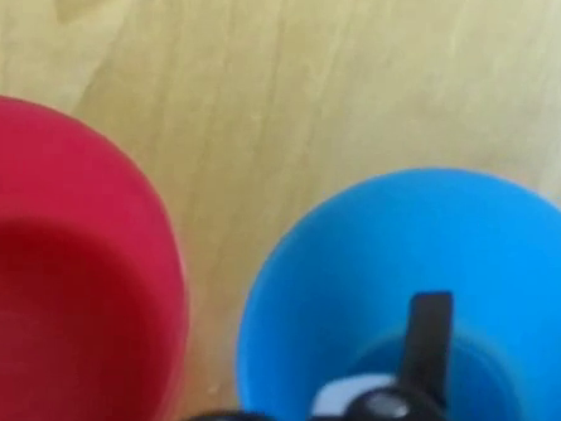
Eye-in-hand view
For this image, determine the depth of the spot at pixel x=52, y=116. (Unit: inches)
9.7 in.
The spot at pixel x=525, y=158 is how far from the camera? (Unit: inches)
10.8 in.
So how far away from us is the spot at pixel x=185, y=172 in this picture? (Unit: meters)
0.287 m.
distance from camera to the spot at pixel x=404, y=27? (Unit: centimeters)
29.6 cm.
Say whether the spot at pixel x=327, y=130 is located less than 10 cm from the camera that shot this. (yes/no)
No.
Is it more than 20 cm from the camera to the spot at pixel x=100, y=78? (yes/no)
Yes.
